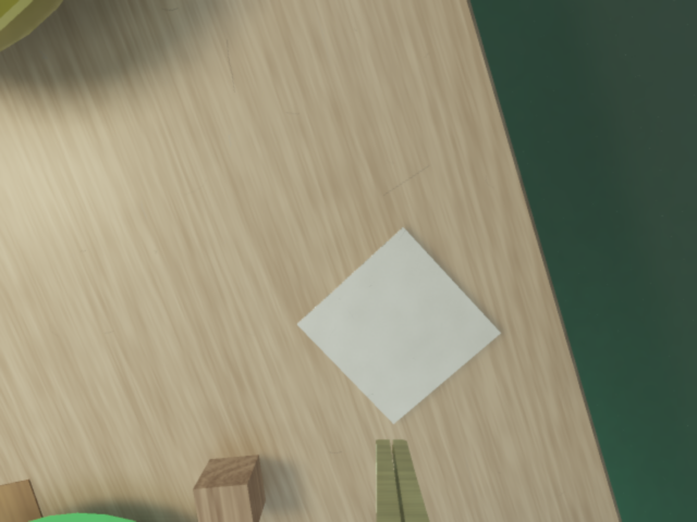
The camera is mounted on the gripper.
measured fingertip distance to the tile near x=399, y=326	4.0 inches
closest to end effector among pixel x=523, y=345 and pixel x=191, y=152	pixel x=523, y=345
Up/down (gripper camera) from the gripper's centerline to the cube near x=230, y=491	down
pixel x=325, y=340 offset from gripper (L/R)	left by 1.0 inches
